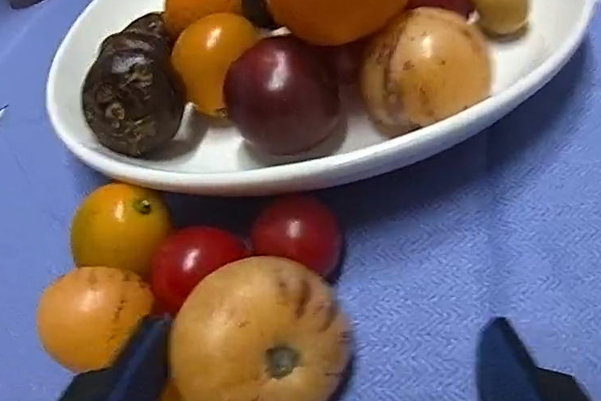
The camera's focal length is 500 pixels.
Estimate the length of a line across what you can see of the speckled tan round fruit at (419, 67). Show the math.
Physical size: about 4.3 cm
Edge pixels: (359, 88), (487, 45)
Apparent size = sqrt((487 - 359)^2 + (88 - 45)^2) = 135 px
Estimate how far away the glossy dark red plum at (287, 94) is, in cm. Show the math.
Physical size: about 3.7 cm
Edge pixels: (226, 103), (340, 88)
Apparent size = sqrt((340 - 226)^2 + (103 - 88)^2) = 115 px
Depth = focal length * physical size / apparent size = 500 * 3.7 / 115 = 16.1 cm
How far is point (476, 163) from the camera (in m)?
0.16
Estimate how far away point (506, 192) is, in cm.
15.4
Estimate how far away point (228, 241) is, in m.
0.14
